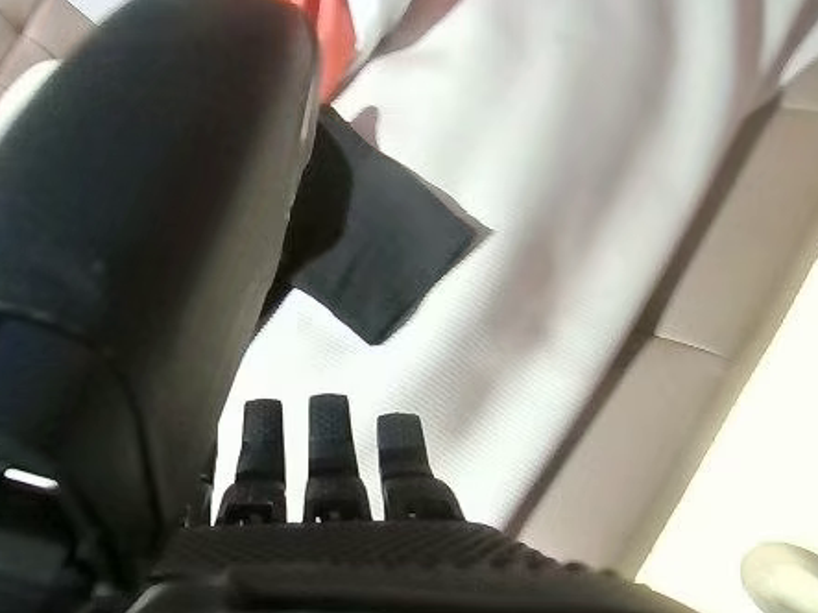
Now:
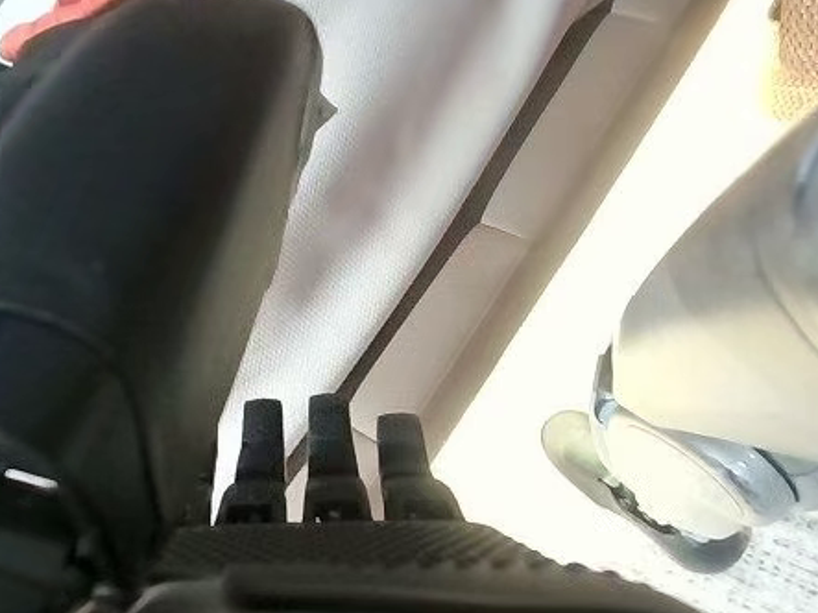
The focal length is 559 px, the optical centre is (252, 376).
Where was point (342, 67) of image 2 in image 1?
[494, 188]
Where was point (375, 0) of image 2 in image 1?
[526, 121]
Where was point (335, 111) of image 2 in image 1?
[489, 232]
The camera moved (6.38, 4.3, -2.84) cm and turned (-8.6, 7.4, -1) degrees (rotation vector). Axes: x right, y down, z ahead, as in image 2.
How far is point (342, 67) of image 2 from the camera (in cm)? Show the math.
Match in image 1: (494, 188)
Lens distortion: small
Corrected for the turn = (494, 188) rotated by (8.6, -7.4, 1) degrees = (428, 104)
Parallax in x = 428 − 342 = 86 px
Pixels from centre = 428 − 252 = 176 px
Depth = (focal length × move right − pixels from centre × move ahead) / parallax = (559 × 6.38 − 176 × (-2.84)) / 86 = (3566.42 − (-499.84)) / 86 = 4066.26 / 86 = 47.3 cm
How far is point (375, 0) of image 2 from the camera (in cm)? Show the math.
Match in image 1: (526, 121)
Lens distortion: too large to triangulate
Depth ≈ 48.2 cm
